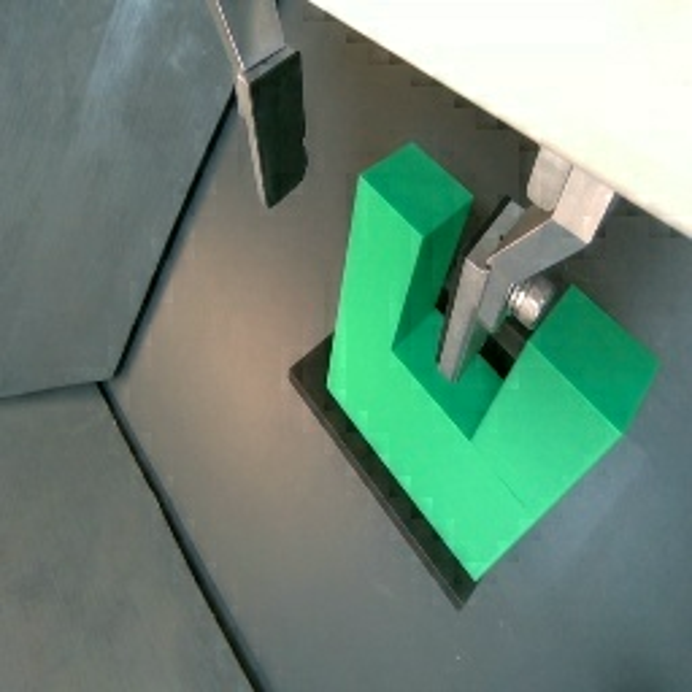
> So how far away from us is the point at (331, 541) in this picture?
25.6 centimetres
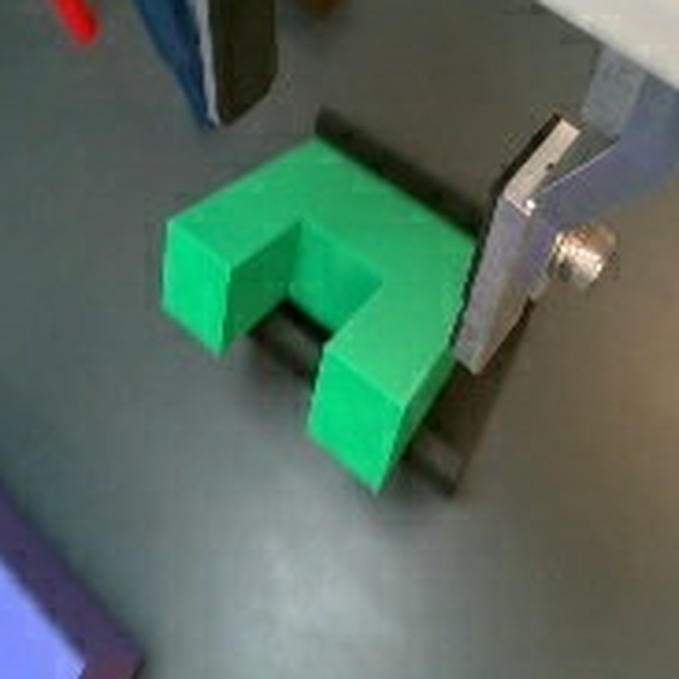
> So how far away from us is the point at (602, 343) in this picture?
27.3 centimetres
